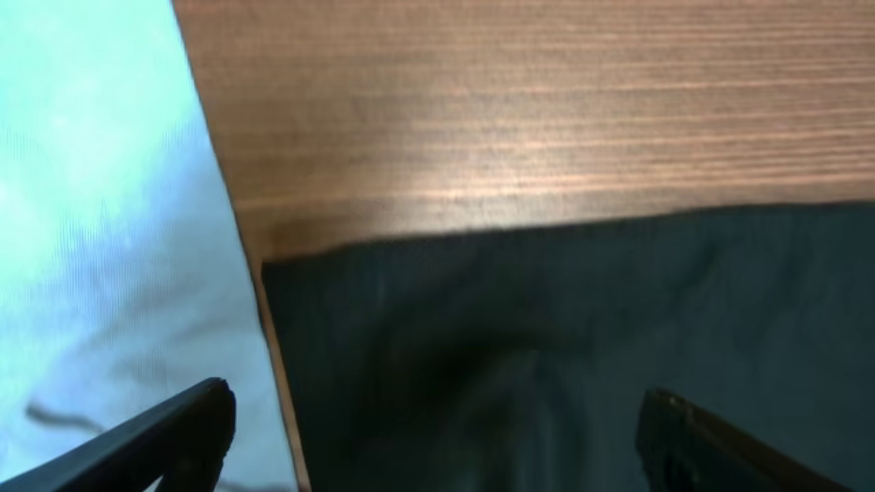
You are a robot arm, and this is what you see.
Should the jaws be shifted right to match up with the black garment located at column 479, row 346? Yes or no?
Yes

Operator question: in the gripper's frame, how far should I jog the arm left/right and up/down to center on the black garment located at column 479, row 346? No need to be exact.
0.02 meters right, then 0.05 meters down

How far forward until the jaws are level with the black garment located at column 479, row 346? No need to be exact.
0.08 meters

